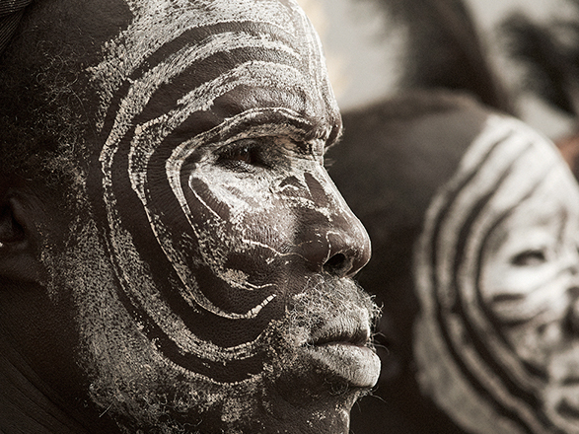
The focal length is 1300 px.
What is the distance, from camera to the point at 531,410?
9.70ft

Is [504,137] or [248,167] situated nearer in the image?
[248,167]

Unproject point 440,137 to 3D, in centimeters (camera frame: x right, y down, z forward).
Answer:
(35, -18, 302)

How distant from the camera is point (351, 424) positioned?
117 inches

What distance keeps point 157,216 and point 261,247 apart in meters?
0.14

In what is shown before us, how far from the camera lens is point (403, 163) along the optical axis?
2.97 meters

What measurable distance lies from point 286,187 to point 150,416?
1.16ft

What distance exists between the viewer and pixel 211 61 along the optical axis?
5.72 ft

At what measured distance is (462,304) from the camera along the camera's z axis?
9.60 feet

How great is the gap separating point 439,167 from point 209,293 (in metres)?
1.37

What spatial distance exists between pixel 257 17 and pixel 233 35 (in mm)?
55

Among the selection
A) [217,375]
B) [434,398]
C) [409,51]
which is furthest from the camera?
[409,51]

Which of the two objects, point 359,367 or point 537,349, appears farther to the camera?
point 537,349

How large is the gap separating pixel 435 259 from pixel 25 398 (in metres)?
1.38

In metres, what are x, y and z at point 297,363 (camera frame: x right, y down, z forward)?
(0.01, 0.19, 1.71)

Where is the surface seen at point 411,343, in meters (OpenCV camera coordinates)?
(0.27, 0.28, 2.91)

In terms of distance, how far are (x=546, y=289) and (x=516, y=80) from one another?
2007 millimetres

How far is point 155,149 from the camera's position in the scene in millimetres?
1703

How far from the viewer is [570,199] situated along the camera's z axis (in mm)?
3053

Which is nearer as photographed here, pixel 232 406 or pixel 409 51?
pixel 232 406

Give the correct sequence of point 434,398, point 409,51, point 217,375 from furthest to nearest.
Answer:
point 409,51
point 434,398
point 217,375

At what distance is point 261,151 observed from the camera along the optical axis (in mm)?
1774

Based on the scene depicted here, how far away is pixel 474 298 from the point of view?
9.61 ft
